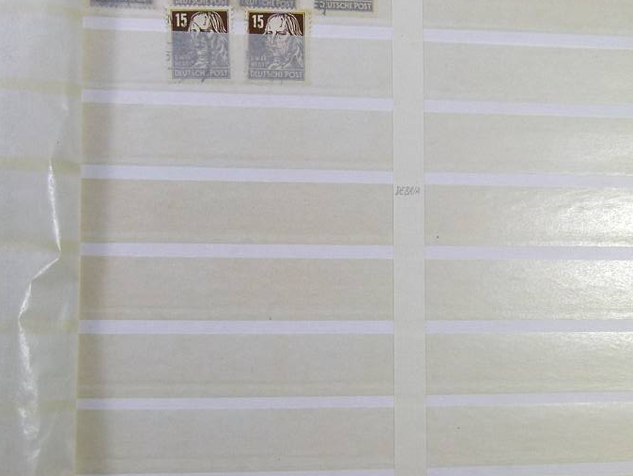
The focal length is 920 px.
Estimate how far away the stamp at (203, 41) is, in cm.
30.4
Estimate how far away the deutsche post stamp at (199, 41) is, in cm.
30.4
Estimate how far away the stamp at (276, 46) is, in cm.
30.7
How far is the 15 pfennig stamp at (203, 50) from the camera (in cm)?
30.4
